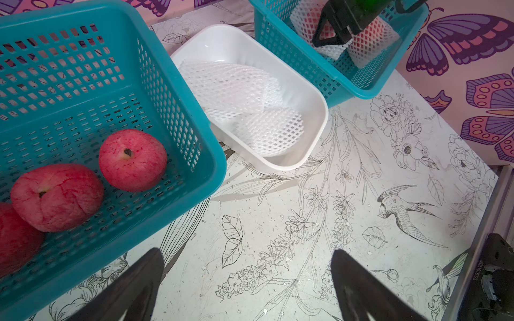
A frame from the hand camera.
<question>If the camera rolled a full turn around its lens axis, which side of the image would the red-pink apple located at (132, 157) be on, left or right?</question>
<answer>Left</answer>
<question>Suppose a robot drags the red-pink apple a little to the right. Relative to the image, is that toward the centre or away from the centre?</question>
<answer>Toward the centre</answer>
